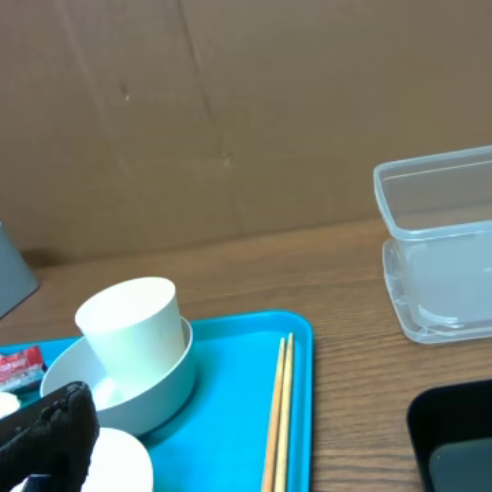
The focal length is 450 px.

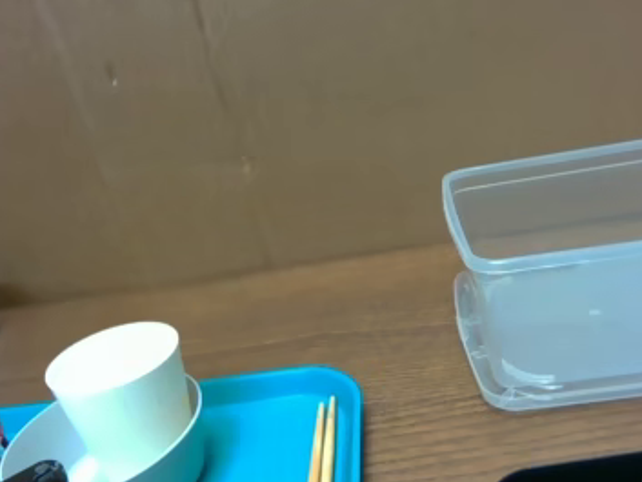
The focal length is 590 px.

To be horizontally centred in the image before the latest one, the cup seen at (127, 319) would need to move right.
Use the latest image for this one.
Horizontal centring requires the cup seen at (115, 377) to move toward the right.
